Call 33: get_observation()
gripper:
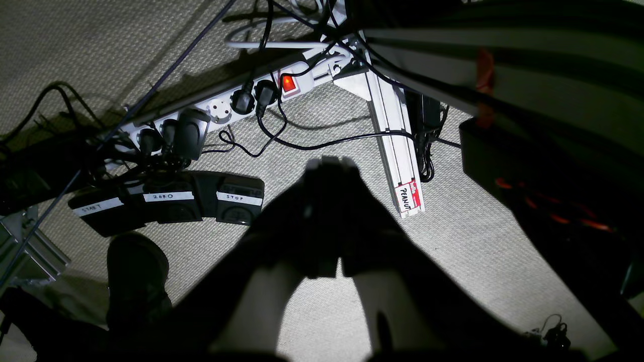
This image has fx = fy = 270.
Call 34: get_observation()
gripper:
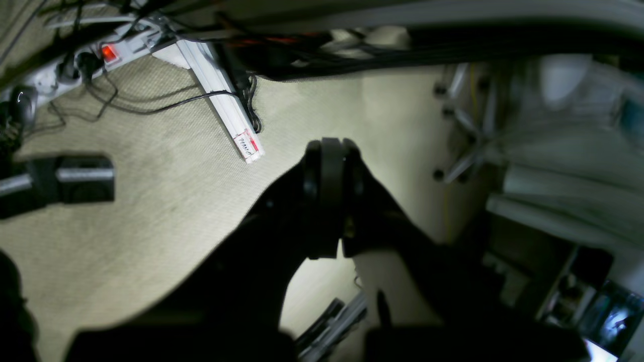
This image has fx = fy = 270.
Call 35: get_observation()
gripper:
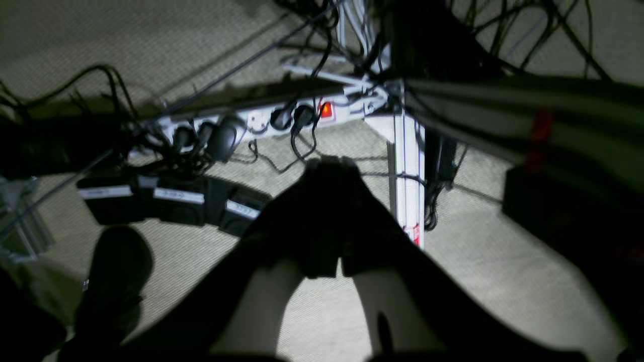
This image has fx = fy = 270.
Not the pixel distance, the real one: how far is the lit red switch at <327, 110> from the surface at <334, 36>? Just about 6.3 inches.
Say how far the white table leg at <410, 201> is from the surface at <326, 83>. They're about 12.4 inches apart.
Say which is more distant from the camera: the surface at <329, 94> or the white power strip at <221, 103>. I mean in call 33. Probably the surface at <329, 94>.
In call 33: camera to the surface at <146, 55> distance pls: It's 18.9 inches away.
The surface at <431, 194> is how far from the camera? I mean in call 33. Its depth is about 28.9 inches.
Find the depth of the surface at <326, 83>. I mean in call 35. 20.7 inches or so.
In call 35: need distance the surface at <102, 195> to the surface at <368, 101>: The distance is about 20.5 inches.
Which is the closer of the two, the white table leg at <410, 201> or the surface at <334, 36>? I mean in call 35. the surface at <334, 36>
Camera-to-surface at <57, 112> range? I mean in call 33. I'd estimate 19.7 inches.
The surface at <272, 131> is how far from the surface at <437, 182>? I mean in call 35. Straight line: 14.5 inches.
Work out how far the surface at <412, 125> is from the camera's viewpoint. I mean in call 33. That's 22.1 inches.
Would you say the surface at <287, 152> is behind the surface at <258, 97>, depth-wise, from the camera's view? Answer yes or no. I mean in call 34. Yes
